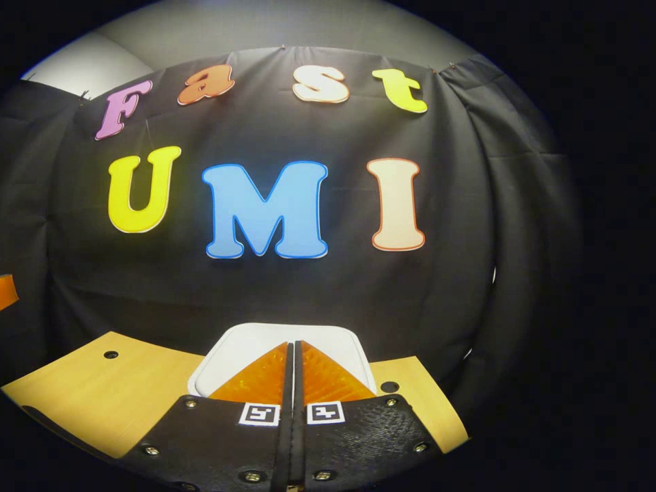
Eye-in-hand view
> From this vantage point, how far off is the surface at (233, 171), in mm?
approximately 523 mm
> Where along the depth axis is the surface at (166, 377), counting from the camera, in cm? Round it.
approximately 33 cm
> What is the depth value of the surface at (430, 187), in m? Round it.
approximately 0.61 m
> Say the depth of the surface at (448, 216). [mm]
approximately 625 mm
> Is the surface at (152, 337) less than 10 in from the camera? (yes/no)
no
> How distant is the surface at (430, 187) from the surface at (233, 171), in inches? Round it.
approximately 23 in
